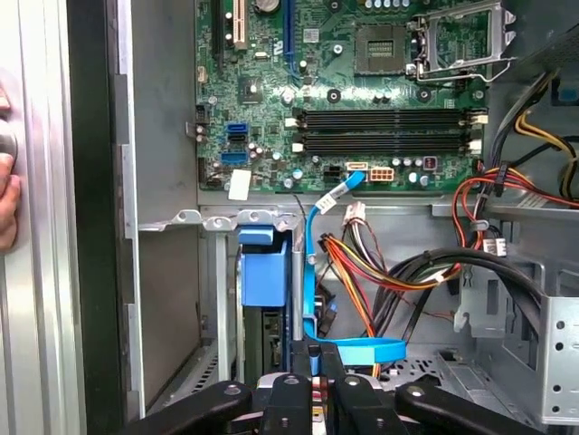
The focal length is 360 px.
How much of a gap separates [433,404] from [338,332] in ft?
0.777

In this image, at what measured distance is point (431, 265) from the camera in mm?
269

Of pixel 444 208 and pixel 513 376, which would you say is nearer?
pixel 513 376

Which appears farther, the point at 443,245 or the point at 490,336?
the point at 443,245

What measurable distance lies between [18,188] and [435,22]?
1.355 feet

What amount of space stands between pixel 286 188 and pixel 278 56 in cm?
11.4

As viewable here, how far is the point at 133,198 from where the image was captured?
171 millimetres

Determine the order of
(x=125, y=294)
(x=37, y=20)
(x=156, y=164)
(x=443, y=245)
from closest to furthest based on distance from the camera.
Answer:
(x=125, y=294) < (x=156, y=164) < (x=443, y=245) < (x=37, y=20)

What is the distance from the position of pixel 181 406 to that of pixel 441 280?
21.9 centimetres

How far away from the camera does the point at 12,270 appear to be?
0.361m

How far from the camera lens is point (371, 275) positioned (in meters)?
0.254

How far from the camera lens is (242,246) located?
0.179 metres

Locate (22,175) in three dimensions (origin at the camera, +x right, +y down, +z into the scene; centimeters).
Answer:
(-26.6, -4.7, 35.1)

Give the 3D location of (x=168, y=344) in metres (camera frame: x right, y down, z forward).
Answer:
(-0.088, 0.089, 0.258)

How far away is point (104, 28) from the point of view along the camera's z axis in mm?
159

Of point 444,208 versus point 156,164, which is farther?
point 444,208

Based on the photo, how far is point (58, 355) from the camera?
1.197 ft

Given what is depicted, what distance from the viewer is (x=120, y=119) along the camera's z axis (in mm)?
167

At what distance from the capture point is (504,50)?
26.6 centimetres

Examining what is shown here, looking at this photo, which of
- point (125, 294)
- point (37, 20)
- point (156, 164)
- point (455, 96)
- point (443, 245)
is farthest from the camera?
point (37, 20)

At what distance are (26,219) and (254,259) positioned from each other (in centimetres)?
30.5

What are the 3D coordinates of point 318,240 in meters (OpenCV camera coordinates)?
(0.025, 0.015, 0.305)

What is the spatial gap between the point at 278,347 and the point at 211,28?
26.9 cm
